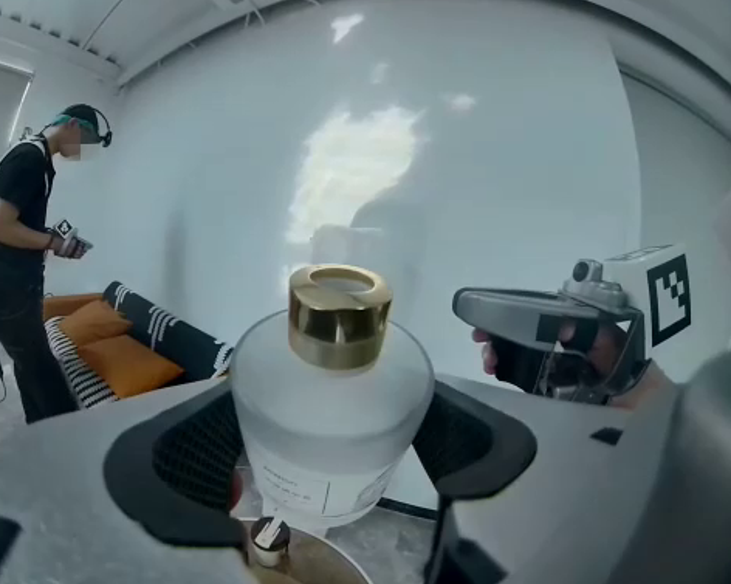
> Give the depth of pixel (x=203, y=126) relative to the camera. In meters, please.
1.024
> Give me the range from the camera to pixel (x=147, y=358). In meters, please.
0.965
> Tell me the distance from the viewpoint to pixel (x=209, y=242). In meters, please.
1.095
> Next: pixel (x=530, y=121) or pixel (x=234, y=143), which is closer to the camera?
pixel (x=530, y=121)
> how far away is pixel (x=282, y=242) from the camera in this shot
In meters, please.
0.995
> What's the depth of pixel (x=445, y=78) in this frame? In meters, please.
0.742
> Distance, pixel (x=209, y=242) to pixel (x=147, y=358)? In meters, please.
0.766
